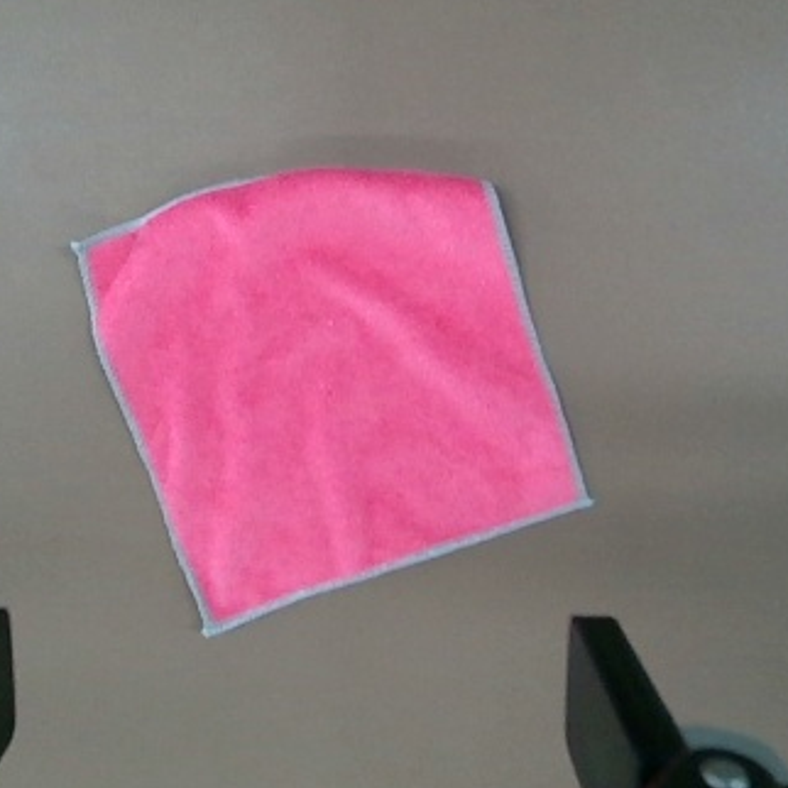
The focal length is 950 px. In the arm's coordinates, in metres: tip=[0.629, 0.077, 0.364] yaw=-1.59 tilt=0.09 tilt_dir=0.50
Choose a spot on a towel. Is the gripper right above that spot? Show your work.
Towel: pixel (319, 348)
Where the gripper would land: (364, 371)
Gap right in the image ~ -0.025 m
Gap up in the image ~ 0.014 m
Image right, in the arm's axes = (cos(yaw), sin(yaw)) = (cos(-1.59), sin(-1.59)) = (-0.019, -1.000)
Image up, in the arm's axes = (-sin(yaw), cos(yaw)) = (1.000, -0.019)
Move = gap right * image right + gap up * image up = -0.025 * (-0.019, -1.000) + 0.014 * (1.000, -0.019) = (0.014, 0.025) m
Goal = tip + move = (0.629, 0.077) + (0.014, 0.025) = (0.643, 0.102) m
Distance to move = sqrt(0.014**2 + 0.025**2) = 0.029 m
Lined up (within 0.02 m)? 0.029 >= 0.02, so no
